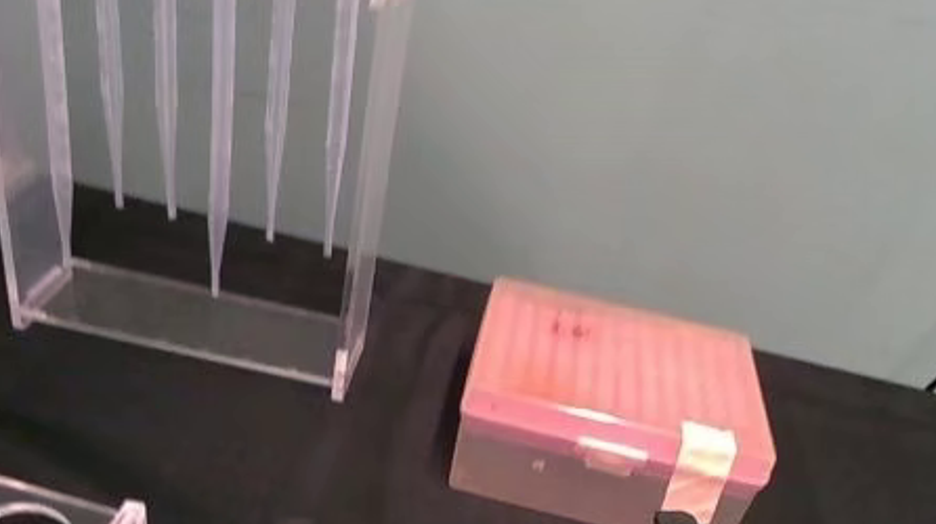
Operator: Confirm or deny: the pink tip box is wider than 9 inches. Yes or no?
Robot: No.
